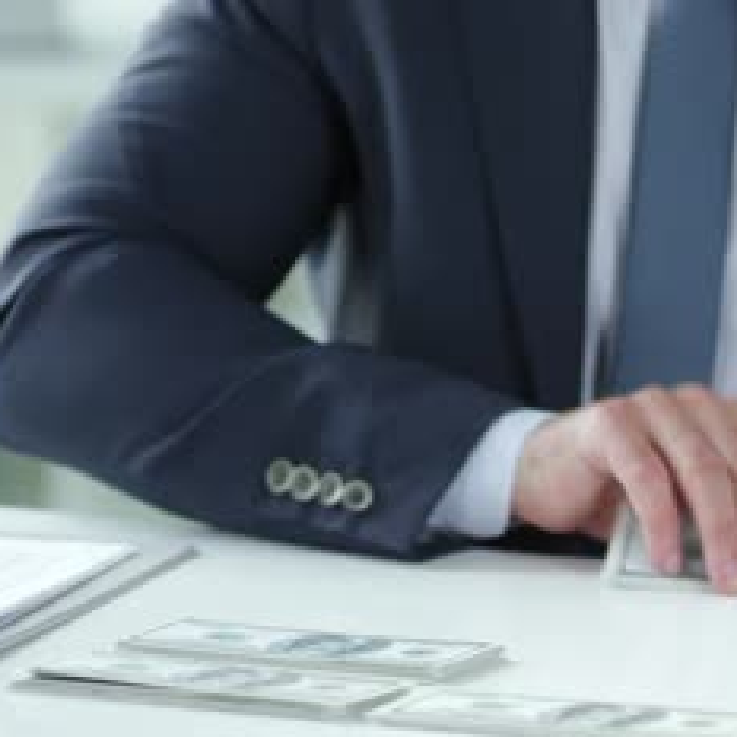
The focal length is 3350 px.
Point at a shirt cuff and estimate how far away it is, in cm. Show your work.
Pixel: (487, 481)
Opposite edges: (455, 532), (528, 411)
Apparent size = sqrt((528 - 455)^2 + (532 - 411)^2) = 141 px
True size: about 7.0 cm
Depth = focal length * true size / apparent size = 3350 * 7.0 / 141 = 166.3 cm
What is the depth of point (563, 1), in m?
1.838
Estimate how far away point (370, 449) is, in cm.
167.3
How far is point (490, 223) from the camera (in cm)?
185.3
